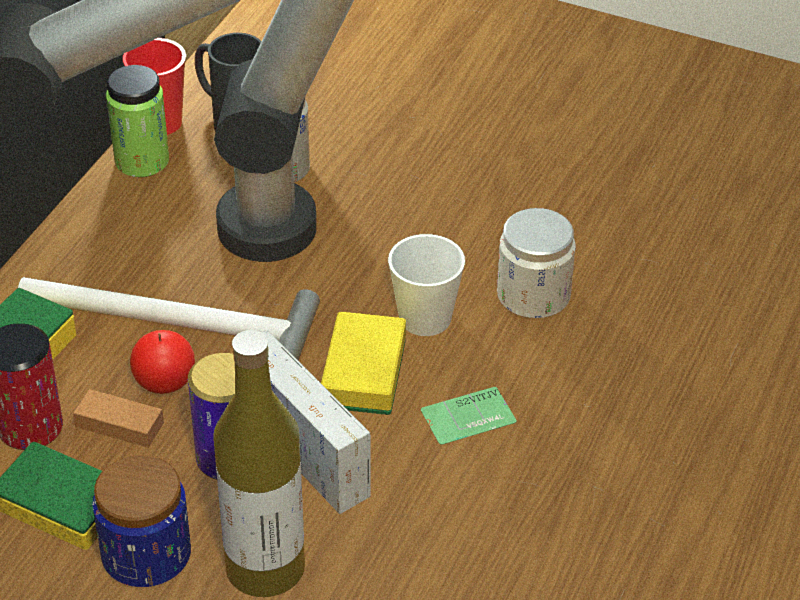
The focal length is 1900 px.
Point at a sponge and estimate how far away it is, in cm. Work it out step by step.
Location: (51, 494)
Edges: (39, 528), (71, 457)
Size in pixels = sqrt((71 - 39)**2 + (528 - 457)**2) = 78 px
Physical size ~ 7.8 cm
Distance = focal length * physical size / size in pixels = 1900 * 7.8 / 78 = 190.0 cm
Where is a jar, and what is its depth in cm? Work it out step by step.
Location: (137, 121)
Edges: (131, 65), (143, 176)
Size in pixels = sqrt((143 - 131)**2 + (176 - 65)**2) = 112 px
Physical size ~ 13.1 cm
Distance = focal length * physical size / size in pixels = 1900 * 13.1 / 112 = 222.2 cm
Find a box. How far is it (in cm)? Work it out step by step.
Location: (118, 418)
Edges: (77, 406), (159, 429)
Size in pixels = sqrt((159 - 77)**2 + (429 - 406)**2) = 85 px
Physical size ~ 8.7 cm
Distance = focal length * physical size / size in pixels = 1900 * 8.7 / 85 = 194.5 cm
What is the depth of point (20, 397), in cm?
185.3
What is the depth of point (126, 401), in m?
1.93
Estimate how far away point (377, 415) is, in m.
1.95
